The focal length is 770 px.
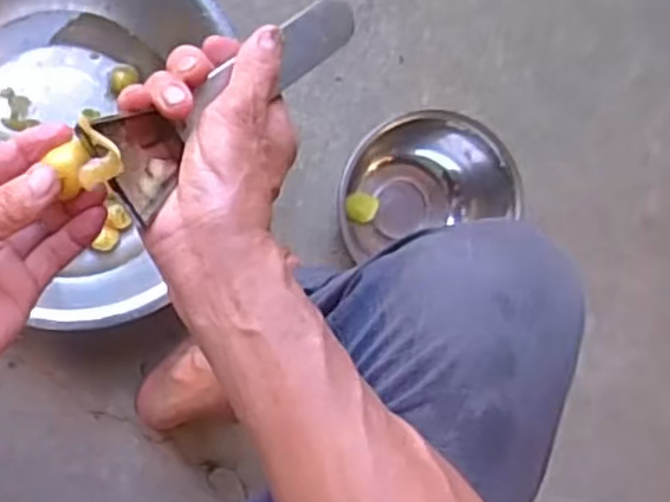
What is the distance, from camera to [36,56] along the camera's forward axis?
74.7 cm

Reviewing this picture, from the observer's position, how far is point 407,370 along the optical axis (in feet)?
1.34

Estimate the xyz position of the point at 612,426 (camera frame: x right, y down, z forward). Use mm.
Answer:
(304, 209, 1011)

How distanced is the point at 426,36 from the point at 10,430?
2.031 feet

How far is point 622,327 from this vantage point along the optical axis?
1.01 metres

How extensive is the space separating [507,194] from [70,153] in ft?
1.90

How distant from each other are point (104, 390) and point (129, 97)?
48.0cm

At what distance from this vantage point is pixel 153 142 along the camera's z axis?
0.41 meters

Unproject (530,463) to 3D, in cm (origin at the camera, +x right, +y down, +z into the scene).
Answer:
(9.1, 10.7, 41.8)

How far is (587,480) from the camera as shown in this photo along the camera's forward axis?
1013mm

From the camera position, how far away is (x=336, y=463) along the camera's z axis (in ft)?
1.16

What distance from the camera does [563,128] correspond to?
0.97 metres

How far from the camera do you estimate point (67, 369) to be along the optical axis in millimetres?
763

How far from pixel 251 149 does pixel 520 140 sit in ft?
2.01

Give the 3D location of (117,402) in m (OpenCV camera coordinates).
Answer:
(-0.230, 0.161, 0.785)

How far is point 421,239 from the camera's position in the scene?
17.71 inches
